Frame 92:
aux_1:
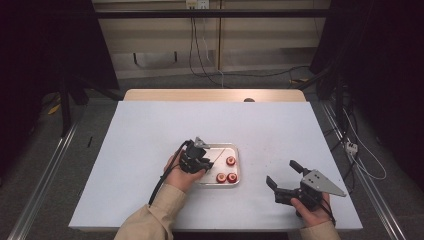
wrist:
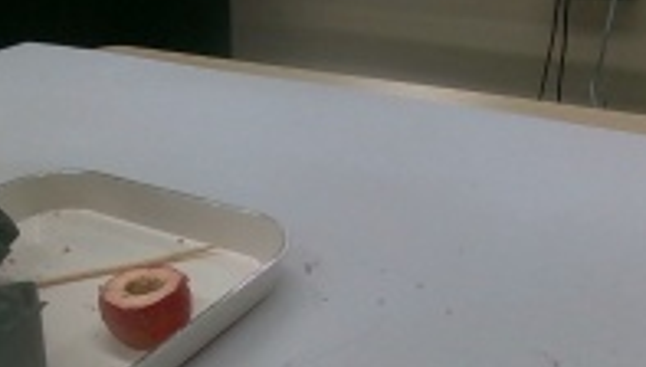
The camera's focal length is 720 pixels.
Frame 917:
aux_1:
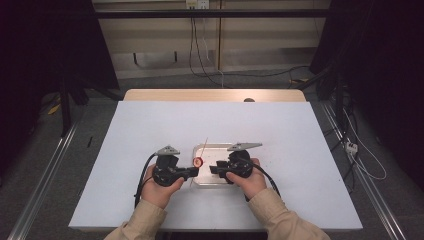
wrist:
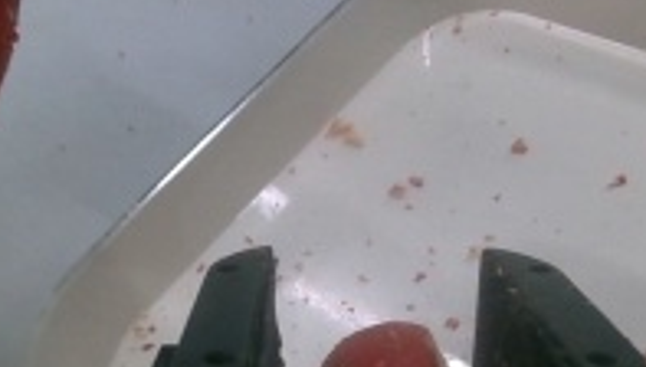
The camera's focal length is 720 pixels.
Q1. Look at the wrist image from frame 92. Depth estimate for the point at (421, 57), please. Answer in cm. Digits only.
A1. 164.9

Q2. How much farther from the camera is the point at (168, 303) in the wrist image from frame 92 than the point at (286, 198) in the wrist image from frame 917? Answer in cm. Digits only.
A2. 6.4

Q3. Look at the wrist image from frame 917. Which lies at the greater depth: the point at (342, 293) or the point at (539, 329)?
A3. point at (342, 293)

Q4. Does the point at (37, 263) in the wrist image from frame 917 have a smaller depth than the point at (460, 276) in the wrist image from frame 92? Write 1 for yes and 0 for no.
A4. 1

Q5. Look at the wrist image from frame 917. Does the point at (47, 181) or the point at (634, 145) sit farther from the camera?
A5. point at (47, 181)

